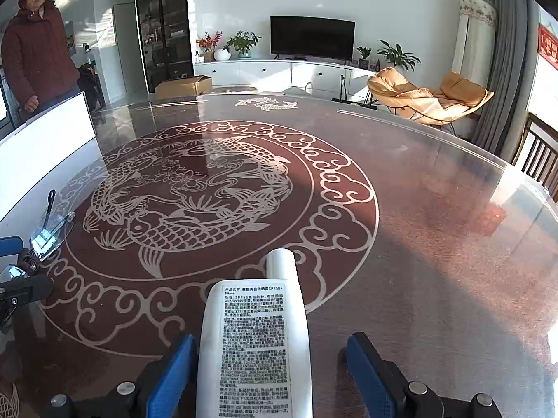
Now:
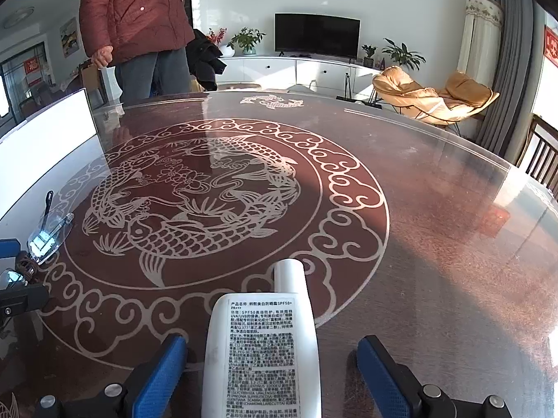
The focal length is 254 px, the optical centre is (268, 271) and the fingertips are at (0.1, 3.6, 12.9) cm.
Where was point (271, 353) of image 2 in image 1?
[263, 334]
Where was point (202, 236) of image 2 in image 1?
[199, 230]
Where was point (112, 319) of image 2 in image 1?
[112, 309]
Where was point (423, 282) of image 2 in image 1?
[412, 271]
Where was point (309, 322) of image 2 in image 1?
[300, 308]
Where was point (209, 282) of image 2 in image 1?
[205, 272]
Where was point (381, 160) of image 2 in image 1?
[373, 158]
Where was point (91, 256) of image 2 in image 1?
[92, 251]
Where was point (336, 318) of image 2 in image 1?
[326, 304]
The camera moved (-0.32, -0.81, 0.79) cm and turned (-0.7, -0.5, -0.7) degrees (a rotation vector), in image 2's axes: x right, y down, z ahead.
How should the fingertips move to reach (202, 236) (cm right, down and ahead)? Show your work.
In image 1: (199, 230)
Lens distortion: small
Corrected for the turn = (199, 230) rotated by (0.7, 0.5, 0.7) degrees = (202, 226)
Parallax in y = 226 - 236 = -10 px
Pixels from centre = 226 - 271 = -45 px
Depth = (focal length * move down - pixels from centre * move ahead) / parallax = (254 * (-0.81) - (-45) * 0.79) / (-10) = (-205.74 - (-35.55)) / (-10) = -170.19 / (-10) = 17.0 cm
Right of the camera = (x - centre x) * depth / focal length = (202 - 268) * 17.0 / 254 = -4.4 cm
Down from the camera = (y - centre y) * depth / focal length = (236 - 271) * 17.0 / 254 = -2.3 cm
Offset = (right, down, depth) - fingertips = (-4.4, -2.3, 17.0) - (0.1, 3.6, 12.9) = (-4.5, -5.9, 4.1) cm
Between the fingers? no
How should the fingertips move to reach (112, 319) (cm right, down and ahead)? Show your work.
In image 1: (112, 309)
Lens distortion: too large to triangulate
Depth by eye ~ 13.5 cm
Right of the camera ~ -9.7 cm
Down from the camera ~ 3.0 cm
Offset = (right, down, depth) - fingertips = (-9.7, 3.0, 13.5) - (0.1, 3.6, 12.9) = (-9.8, -0.6, 0.6) cm
Between the fingers? no
